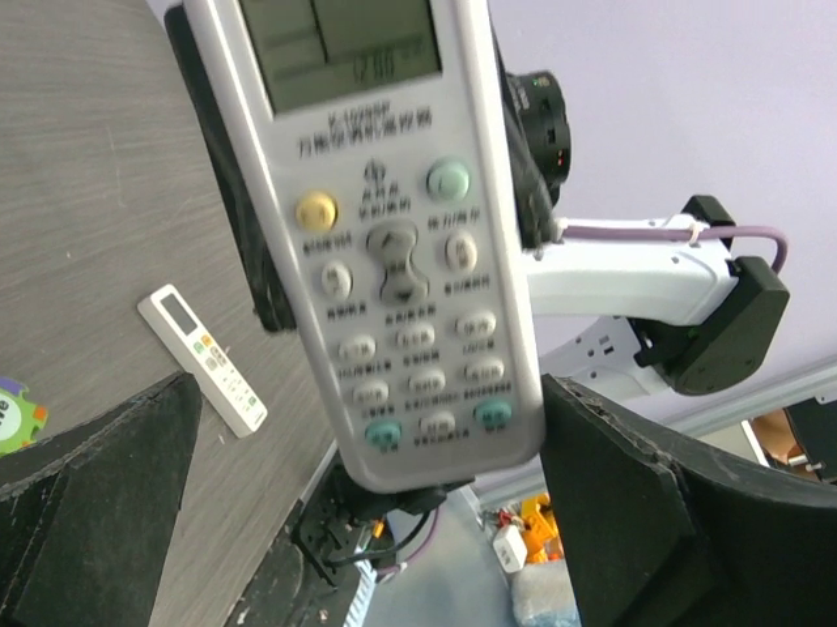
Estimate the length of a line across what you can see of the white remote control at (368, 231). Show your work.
True size ≈ 4.6 cm
Opposite edges: (270, 249), (514, 205)
Size in the image = sqrt((514 - 270)^2 + (249 - 205)^2) = 248 px
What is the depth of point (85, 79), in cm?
55.6
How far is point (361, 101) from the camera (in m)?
0.094
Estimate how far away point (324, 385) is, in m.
0.121
